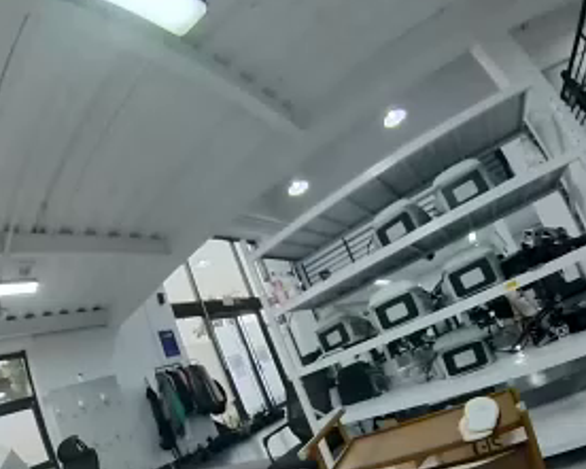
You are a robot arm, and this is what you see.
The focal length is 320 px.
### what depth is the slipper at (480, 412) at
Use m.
~0.74 m

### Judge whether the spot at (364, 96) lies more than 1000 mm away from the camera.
Yes

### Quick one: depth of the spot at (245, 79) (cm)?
~226 cm

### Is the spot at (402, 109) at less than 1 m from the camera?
No

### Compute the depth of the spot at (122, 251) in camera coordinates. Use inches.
~121 in

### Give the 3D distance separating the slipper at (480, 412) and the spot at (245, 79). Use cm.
~235 cm

